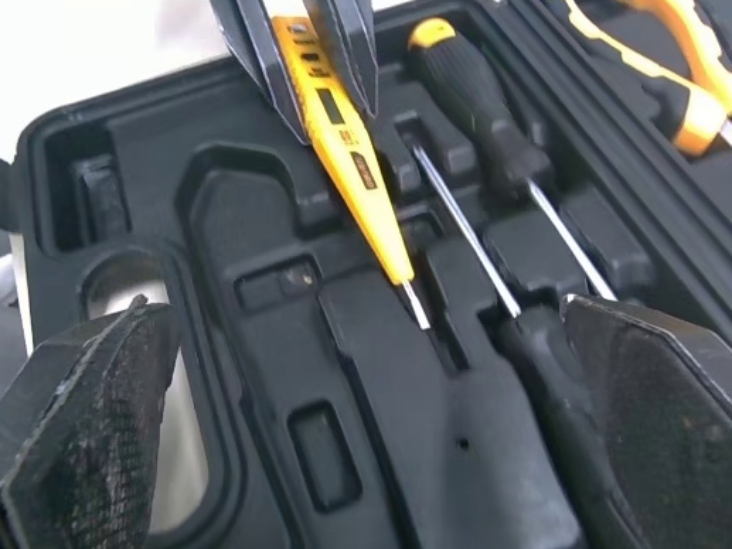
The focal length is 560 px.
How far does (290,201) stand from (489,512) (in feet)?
0.379

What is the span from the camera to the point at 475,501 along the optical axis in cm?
14.4

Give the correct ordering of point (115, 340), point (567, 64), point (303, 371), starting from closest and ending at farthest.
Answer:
point (115, 340) < point (303, 371) < point (567, 64)

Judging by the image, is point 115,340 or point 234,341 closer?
point 115,340

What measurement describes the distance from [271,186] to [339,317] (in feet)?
0.213

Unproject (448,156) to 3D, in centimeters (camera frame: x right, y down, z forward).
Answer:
(2.9, -4.2, 19.6)

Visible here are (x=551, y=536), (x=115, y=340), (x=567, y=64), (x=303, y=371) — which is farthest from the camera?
(x=567, y=64)

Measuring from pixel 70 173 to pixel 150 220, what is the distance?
1.91 inches

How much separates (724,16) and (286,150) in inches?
6.98

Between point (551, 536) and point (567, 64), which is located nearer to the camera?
point (551, 536)

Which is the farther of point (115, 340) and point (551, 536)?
point (551, 536)

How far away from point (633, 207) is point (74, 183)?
198 mm

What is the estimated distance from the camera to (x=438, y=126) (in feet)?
0.661

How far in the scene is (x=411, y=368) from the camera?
0.160 metres

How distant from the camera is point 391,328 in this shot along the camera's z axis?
0.166 m

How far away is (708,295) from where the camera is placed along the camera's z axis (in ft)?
0.532

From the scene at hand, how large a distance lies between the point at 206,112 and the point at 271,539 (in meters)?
0.151

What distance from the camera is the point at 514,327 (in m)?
0.163

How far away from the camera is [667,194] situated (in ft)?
0.581

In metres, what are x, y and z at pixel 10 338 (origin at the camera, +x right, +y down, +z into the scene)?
(-0.246, 0.045, 0.369)

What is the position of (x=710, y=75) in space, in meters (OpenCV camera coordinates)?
(0.124, -0.072, 0.201)

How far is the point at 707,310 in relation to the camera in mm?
160

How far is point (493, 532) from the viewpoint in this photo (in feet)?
0.462
